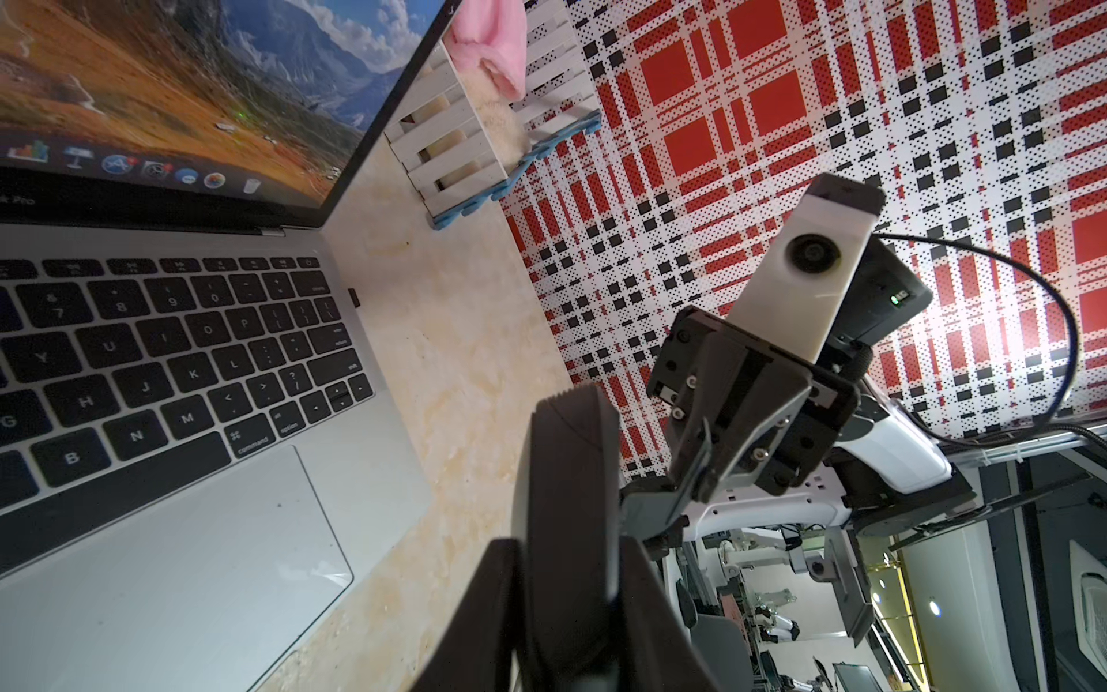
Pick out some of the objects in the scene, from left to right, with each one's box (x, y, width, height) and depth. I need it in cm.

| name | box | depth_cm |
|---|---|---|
| silver laptop | [0, 0, 457, 692] | 18.3 |
| white plastic basket | [385, 0, 215, 228] | 60.8 |
| pink cloth | [444, 0, 84, 101] | 44.0 |
| red plaid cloth | [503, 0, 604, 476] | 56.9 |

